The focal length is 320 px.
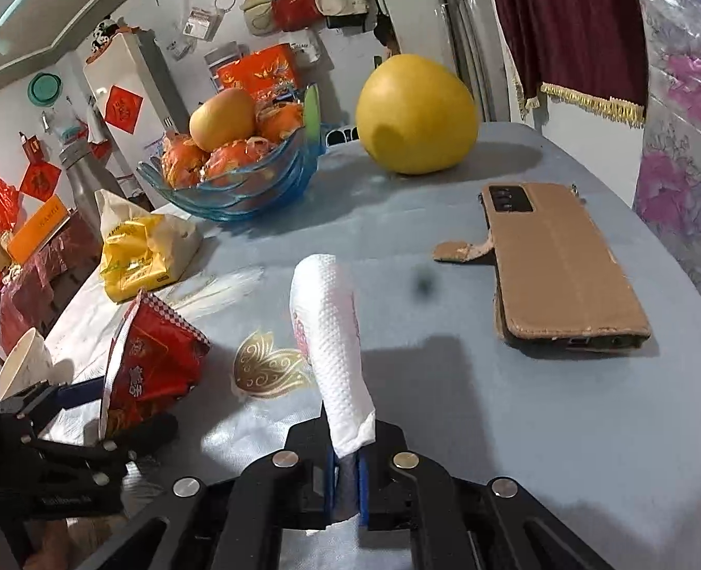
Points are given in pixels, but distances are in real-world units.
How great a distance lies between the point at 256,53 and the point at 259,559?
2064 millimetres

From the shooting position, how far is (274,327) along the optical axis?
0.20 meters

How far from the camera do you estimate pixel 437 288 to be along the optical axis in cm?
19.1

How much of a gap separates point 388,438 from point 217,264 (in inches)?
10.28

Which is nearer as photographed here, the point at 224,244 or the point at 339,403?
the point at 339,403

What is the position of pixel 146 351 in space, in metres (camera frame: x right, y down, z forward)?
(-0.115, 0.034, 0.150)

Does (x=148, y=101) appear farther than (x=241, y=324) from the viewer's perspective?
Yes

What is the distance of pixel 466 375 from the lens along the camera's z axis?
142 mm

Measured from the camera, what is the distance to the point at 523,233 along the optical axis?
0.597ft

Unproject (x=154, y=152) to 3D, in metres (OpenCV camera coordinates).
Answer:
(-1.438, -1.029, 1.902)

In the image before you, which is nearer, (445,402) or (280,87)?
(445,402)

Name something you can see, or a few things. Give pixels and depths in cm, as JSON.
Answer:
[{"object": "table", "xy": [576, 431], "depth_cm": 10.3}]

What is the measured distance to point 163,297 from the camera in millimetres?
284

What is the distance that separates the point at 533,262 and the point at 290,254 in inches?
7.43

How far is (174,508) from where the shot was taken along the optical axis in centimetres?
5.1

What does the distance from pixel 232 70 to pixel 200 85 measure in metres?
0.56

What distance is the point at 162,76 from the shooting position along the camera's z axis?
1697 millimetres

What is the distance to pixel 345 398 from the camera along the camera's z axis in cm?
9.3
